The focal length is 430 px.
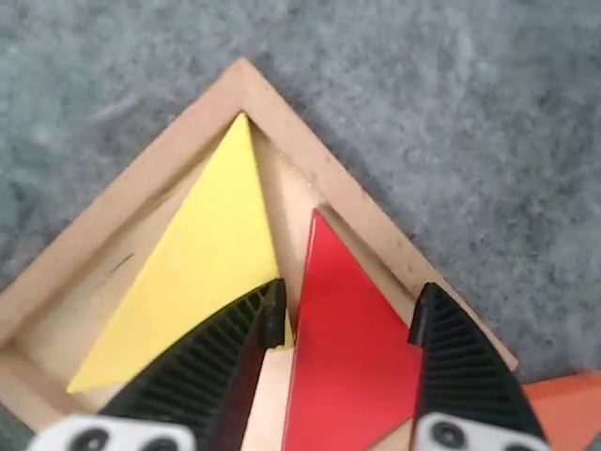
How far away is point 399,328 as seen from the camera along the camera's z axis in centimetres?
13.3

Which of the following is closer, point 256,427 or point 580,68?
point 580,68

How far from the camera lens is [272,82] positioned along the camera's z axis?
122 mm

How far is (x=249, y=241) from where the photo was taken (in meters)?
0.12

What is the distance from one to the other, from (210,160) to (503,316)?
104 millimetres

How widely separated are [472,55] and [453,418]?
3.77 inches

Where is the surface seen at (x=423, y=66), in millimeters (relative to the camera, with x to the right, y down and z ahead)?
(36, -44, 121)

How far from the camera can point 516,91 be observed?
12.3 cm

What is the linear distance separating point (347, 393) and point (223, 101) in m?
0.10

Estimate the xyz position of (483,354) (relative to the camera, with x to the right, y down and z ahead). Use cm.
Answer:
(4.1, 3.0, 9.4)

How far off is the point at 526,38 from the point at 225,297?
0.372ft

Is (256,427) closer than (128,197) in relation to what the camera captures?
No

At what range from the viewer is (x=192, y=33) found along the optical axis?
4.67 inches

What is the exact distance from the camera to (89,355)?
0.407 ft

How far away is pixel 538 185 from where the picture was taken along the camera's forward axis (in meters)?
0.13

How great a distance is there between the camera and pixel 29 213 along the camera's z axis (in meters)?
0.13
